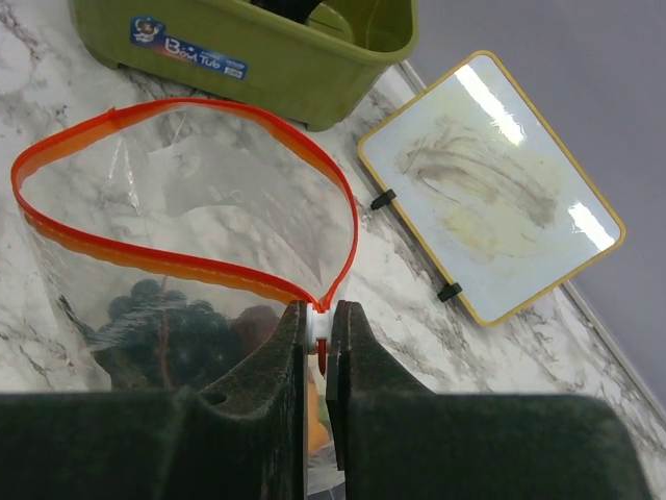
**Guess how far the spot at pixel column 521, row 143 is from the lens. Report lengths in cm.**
55.3 cm

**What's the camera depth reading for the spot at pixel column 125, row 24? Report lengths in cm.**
45.7 cm

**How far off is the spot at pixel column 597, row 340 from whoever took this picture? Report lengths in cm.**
69.0 cm

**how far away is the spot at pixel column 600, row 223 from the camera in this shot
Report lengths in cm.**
53.4 cm

